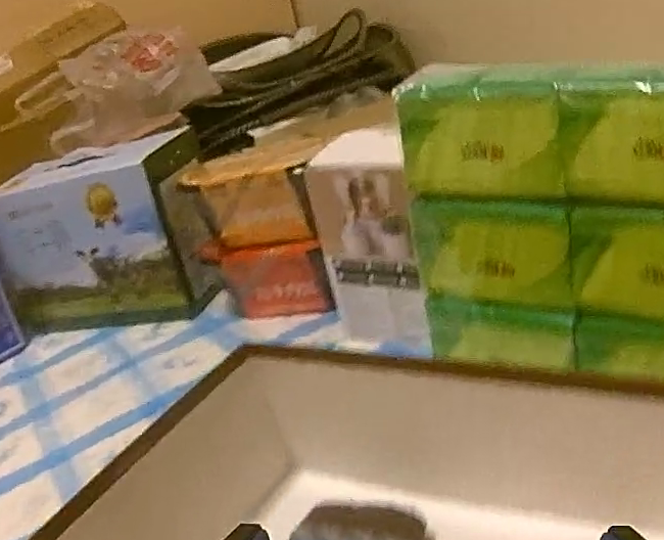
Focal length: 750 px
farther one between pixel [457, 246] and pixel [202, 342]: pixel [202, 342]
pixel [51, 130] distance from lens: 1.33 m
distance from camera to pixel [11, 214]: 0.92 m
